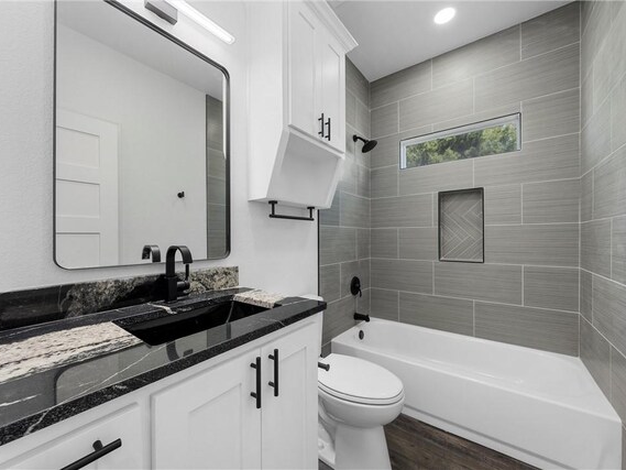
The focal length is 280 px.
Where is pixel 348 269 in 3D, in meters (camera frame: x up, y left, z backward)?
(-0.31, -0.31, -2.52)

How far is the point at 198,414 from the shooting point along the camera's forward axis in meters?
0.71

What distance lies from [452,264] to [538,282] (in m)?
0.58

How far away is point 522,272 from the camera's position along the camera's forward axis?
2.15 meters

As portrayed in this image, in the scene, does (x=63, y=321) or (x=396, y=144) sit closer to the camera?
(x=63, y=321)

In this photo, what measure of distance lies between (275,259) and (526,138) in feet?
6.80

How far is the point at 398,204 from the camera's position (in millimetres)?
2692

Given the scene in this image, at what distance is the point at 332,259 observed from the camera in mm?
2303

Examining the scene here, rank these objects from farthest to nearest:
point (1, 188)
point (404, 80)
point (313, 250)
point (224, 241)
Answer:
1. point (404, 80)
2. point (313, 250)
3. point (224, 241)
4. point (1, 188)

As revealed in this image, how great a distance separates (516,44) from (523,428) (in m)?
2.64

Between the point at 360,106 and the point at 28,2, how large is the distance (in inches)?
91.7

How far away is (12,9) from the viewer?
2.80 ft

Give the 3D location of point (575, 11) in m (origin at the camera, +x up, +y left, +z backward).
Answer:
(1.55, -1.82, -1.96)

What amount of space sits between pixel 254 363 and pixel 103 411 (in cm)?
40

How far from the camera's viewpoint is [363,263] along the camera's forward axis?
2773 mm

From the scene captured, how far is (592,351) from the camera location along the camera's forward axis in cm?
172

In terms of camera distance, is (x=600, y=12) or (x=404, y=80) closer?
(x=600, y=12)

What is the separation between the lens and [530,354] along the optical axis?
207cm

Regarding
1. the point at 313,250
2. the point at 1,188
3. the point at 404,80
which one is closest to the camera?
the point at 1,188

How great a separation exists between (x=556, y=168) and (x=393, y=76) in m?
1.59

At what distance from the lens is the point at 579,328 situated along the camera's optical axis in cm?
196

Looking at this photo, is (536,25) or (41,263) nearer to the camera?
(41,263)

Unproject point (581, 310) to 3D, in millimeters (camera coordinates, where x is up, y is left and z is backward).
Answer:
(-518, -1828, -1935)
